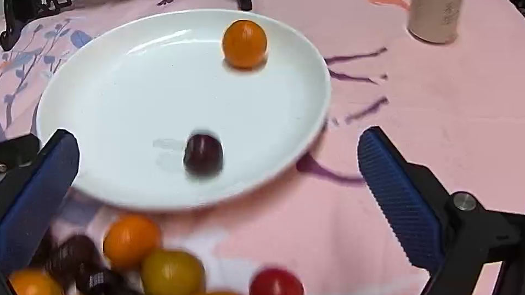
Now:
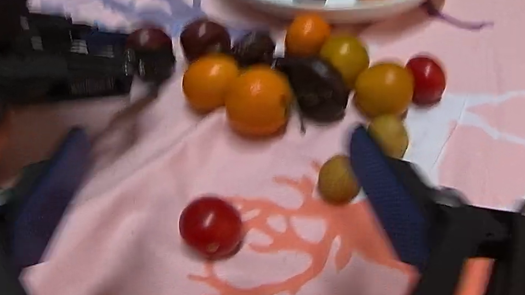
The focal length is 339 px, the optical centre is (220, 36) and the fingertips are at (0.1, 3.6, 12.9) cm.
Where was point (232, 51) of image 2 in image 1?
[50, 262]
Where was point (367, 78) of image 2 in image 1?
out of view
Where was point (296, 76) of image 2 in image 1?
out of view
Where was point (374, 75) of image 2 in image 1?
out of view
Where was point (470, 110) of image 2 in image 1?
out of view
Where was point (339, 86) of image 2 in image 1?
out of view
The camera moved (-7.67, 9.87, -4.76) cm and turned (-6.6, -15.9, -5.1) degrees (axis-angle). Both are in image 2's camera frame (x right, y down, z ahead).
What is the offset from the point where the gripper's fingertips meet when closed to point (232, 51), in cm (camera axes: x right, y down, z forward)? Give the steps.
Match in image 1: (50, 262)
Lens distortion: too large to triangulate
Depth ≈ 23.4 cm
Right of the camera = (x - centre x) · depth / focal length = (232 - 220) · 23.4 / 339 = 0.8 cm
Down from the camera = (y - centre y) · depth / focal length = (51 - 36) · 23.4 / 339 = 1.0 cm
Offset = (right, down, depth) - fingertips = (0.8, 1.0, 23.4) - (0.1, 3.6, 12.9) = (0.7, -2.6, 10.5) cm
Is that point where the fingertips would close? no
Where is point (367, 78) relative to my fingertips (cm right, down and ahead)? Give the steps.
Match in image 1: out of view, so can't triangulate
Depth ≈ 18.9 cm
Right of the camera ≈ 8.8 cm
Down from the camera ≈ 2.5 cm
Offset = (right, down, depth) - fingertips = (8.8, 2.5, 18.9) - (0.1, 3.6, 12.9) = (8.7, -1.1, 6.0) cm
Is that point where the fingertips would close? no
